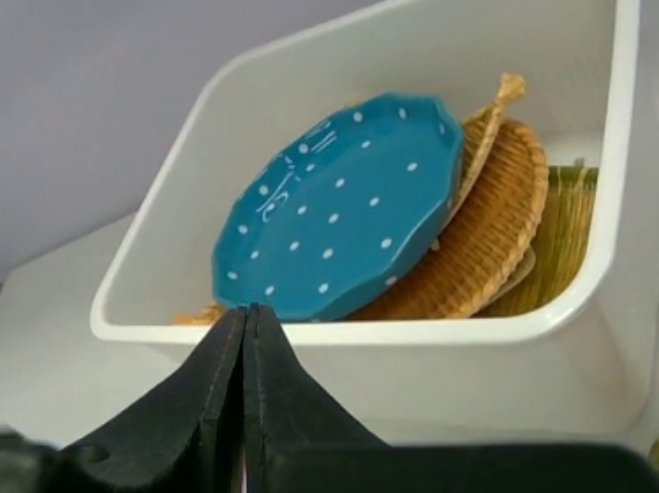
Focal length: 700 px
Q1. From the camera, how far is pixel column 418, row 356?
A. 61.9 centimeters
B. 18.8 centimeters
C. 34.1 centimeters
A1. C

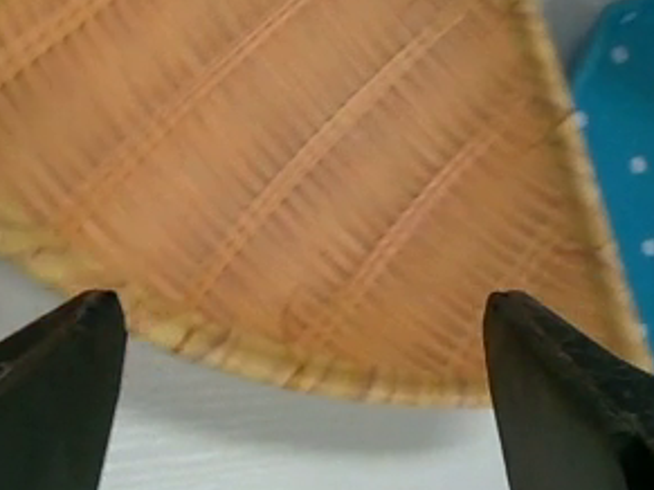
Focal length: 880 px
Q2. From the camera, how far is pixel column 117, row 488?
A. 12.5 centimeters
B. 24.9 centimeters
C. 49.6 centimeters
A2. B

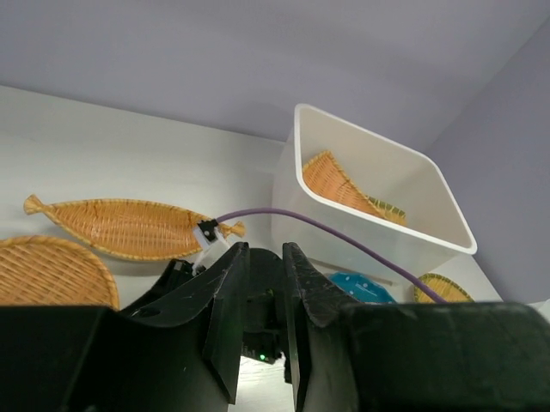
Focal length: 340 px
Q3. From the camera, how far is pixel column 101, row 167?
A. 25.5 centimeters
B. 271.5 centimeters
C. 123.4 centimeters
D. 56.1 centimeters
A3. D

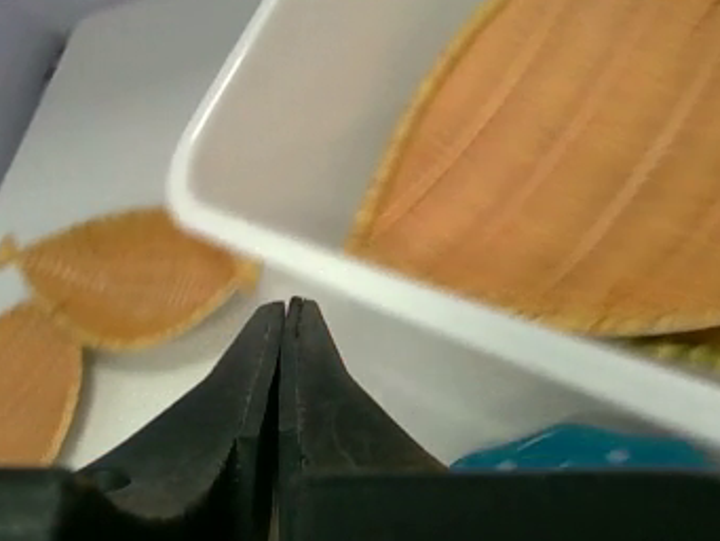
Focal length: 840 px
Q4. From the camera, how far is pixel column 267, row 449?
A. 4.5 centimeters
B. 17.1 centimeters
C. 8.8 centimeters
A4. C

